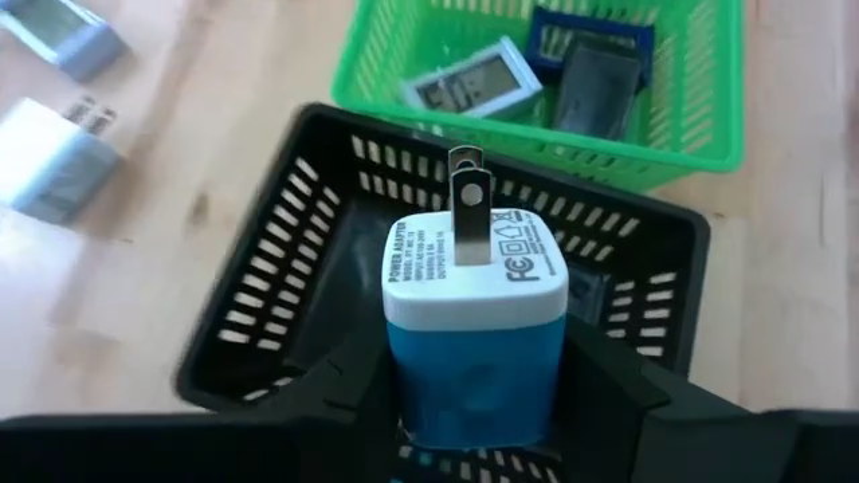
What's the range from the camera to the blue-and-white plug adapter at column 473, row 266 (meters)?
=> 0.074 metres
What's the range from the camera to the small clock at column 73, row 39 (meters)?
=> 0.220 metres
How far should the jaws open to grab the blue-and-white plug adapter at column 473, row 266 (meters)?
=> 0.029 metres
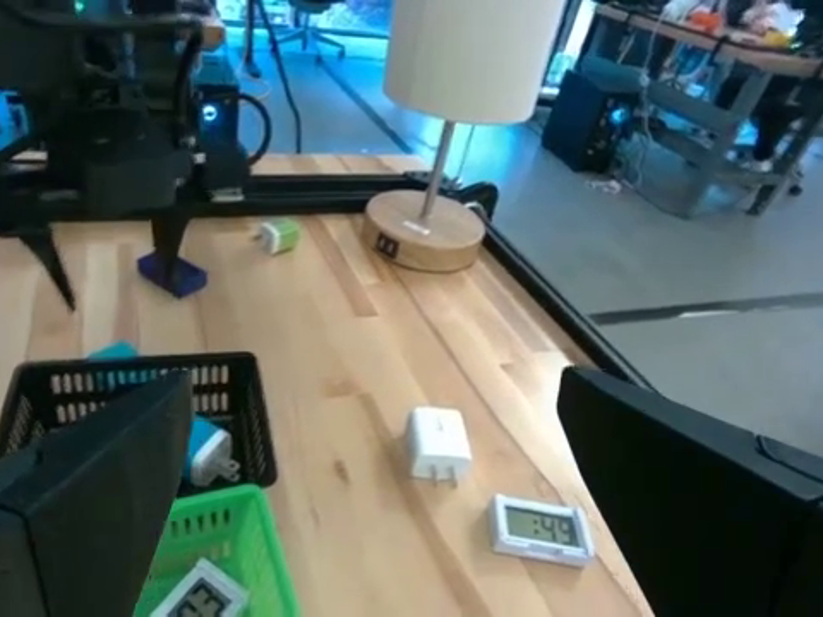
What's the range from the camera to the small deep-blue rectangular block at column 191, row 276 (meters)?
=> 0.532 metres
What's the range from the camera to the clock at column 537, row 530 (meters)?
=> 0.359 metres
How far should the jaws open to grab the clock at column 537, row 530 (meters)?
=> 0.036 metres
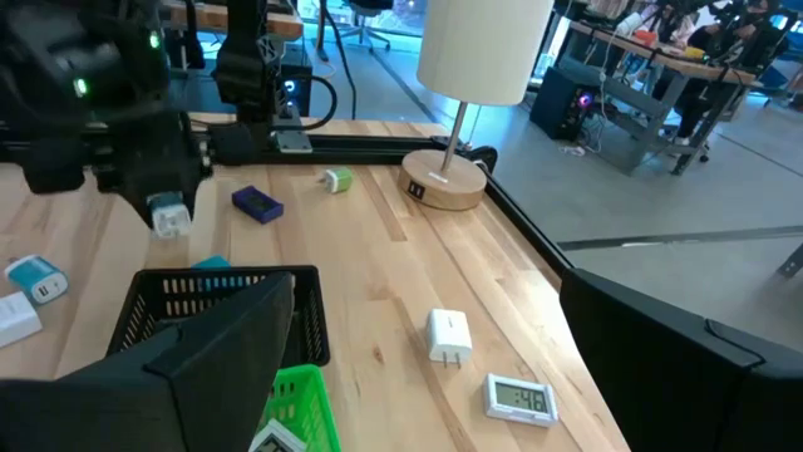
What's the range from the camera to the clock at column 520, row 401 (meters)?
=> 0.363 metres
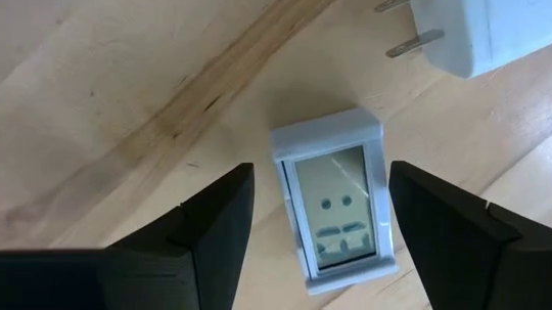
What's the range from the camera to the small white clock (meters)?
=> 0.101 metres
